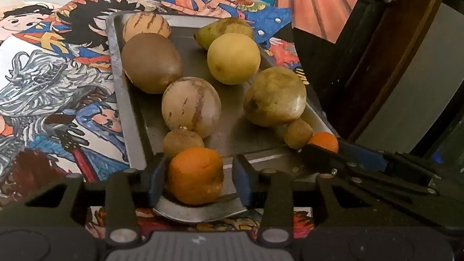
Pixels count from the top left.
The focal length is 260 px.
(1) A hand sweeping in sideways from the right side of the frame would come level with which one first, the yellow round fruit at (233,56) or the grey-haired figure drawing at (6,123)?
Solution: The yellow round fruit
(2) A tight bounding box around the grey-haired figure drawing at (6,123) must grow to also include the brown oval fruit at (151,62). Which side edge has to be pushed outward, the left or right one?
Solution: Right
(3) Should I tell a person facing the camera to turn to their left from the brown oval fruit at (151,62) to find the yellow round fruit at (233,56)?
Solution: Yes
